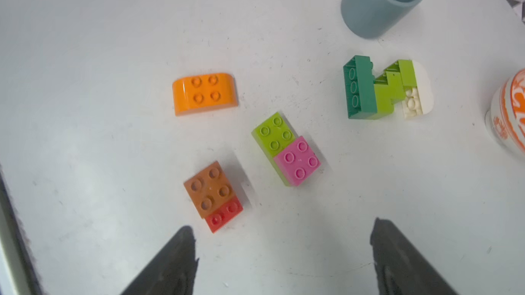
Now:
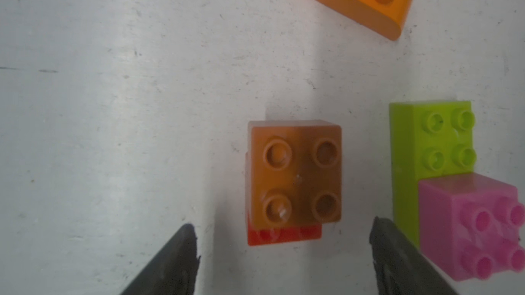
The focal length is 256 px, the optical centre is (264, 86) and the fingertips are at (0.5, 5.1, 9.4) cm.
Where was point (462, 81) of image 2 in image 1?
[280, 101]
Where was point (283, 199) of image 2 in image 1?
[210, 200]
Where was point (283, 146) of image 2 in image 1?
[196, 181]
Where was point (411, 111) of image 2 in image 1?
[255, 131]
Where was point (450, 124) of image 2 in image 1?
[274, 126]
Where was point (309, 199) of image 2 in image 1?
[216, 193]
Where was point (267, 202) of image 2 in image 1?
[201, 205]
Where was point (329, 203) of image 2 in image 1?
[224, 189]
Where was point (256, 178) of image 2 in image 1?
[195, 199]
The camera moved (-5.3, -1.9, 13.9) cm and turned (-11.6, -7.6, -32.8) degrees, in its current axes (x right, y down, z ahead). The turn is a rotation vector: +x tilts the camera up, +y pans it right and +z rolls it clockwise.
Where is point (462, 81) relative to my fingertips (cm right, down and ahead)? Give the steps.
Match in image 1: (280, 101)
Lens distortion: small
With the camera's turn undone = (280, 101) rotated by (11.6, 7.6, 32.8) degrees = (317, 68)
Shift in x = 317 - 462 = -145 px
Pixels from centre = 317 - 264 = 53 px
Depth = (focal length · move right - pixels from centre · move ahead) / shift = (256 · (-5.3) - 53 · 13.9) / (-145) = (-1356.8 - 736.7) / (-145) = -2093.5 / (-145) = 14.4 cm
Right of the camera = (x - centre x) · depth / focal length = (462 - 264) · 14.4 / 256 = 11.1 cm
Down from the camera = (y - centre y) · depth / focal length = (81 - 86) · 14.4 / 256 = -0.3 cm
Offset = (right, down, depth) - fingertips = (11.1, -0.3, 14.4) - (0.5, 5.1, 9.4) = (10.6, -5.4, 5.0) cm
If I closed now, would that point be between the fingertips? no
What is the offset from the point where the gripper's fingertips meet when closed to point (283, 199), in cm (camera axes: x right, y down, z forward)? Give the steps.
Match in image 1: (210, 200)
Lens distortion: small, but non-square pixels can throw off triangulation
Depth ≈ 9.0 cm
Right of the camera ≈ 0.7 cm
Down from the camera ≈ 3.7 cm
Offset = (right, down, depth) - fingertips = (0.7, 3.7, 9.0) - (0.5, 5.1, 9.4) = (0.2, -1.4, -0.4) cm
If I closed now, would that point be between the fingertips? maybe
